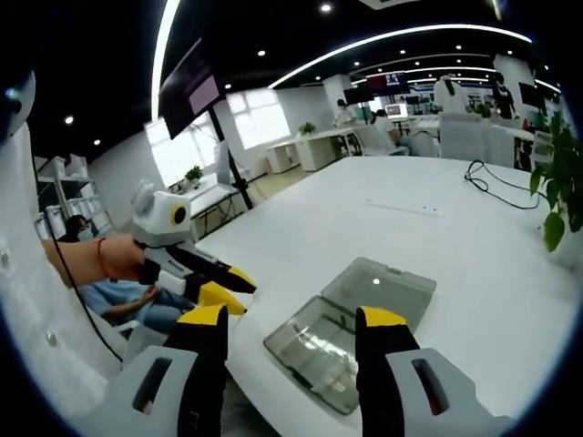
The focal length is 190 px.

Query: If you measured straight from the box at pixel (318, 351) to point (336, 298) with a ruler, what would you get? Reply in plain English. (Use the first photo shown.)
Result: A string stretched from the box at pixel (318, 351) to point (336, 298) would measure 0.09 metres.
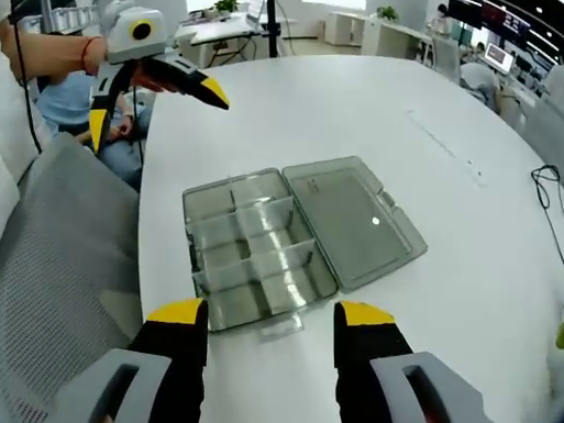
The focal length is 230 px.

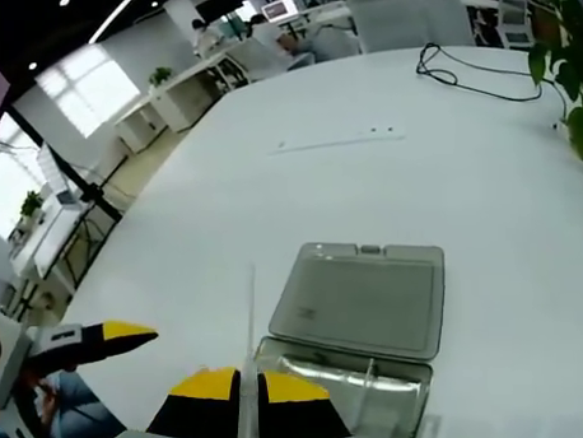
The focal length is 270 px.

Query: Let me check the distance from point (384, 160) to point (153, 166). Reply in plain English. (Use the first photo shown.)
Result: The distance of point (384, 160) from point (153, 166) is about 4.81 metres.
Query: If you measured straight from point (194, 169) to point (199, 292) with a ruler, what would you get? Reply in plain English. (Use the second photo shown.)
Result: Straight-line distance, point (194, 169) to point (199, 292): 0.21 metres.
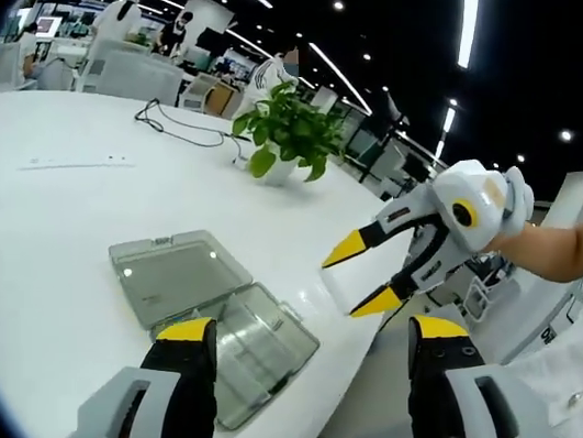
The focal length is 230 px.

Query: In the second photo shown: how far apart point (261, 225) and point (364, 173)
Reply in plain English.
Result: Measured point to point, point (261, 225) and point (364, 173) are 0.15 metres apart.
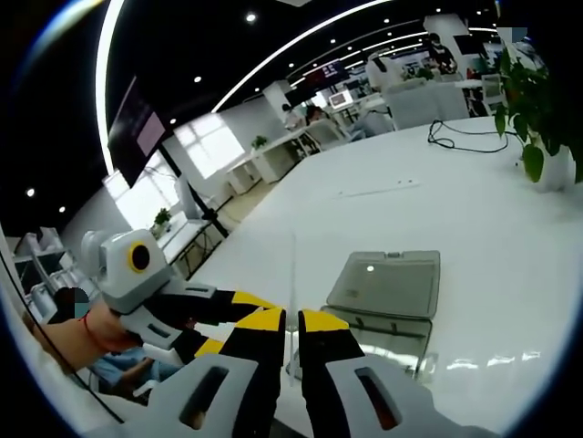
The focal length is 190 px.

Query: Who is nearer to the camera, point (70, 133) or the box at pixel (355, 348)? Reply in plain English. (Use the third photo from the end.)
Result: Of point (70, 133) and the box at pixel (355, 348), the shallower in depth is the box at pixel (355, 348).
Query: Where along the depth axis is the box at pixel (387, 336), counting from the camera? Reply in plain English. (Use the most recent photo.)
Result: Measured from the camera, the box at pixel (387, 336) is 0.21 metres away.
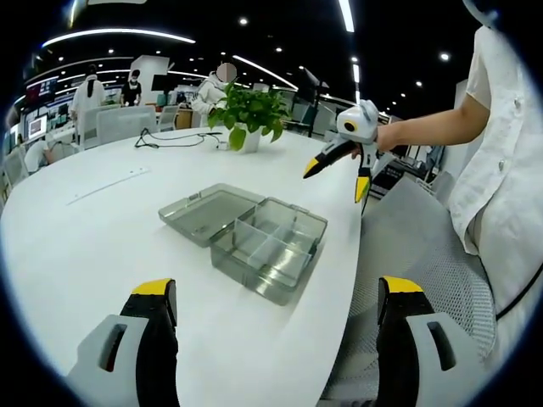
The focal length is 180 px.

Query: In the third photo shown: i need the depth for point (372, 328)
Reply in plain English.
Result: From where the picture was taken, point (372, 328) is about 0.22 metres away.
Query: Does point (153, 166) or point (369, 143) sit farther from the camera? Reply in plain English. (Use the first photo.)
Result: Of the pair point (153, 166) and point (369, 143), the one farther out is point (153, 166).
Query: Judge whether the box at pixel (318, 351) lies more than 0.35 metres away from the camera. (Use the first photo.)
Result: No
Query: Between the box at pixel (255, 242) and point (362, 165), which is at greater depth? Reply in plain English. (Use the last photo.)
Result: Of the box at pixel (255, 242) and point (362, 165), the camera is farther from point (362, 165).
